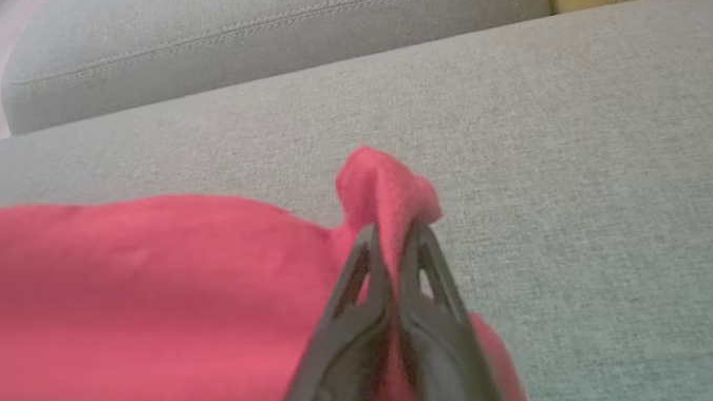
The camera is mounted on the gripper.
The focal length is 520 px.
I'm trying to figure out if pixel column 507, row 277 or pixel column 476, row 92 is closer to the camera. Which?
Pixel column 507, row 277
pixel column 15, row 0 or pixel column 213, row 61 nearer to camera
Pixel column 213, row 61
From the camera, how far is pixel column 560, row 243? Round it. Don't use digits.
Eighteen centimetres
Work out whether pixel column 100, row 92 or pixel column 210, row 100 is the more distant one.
Pixel column 100, row 92
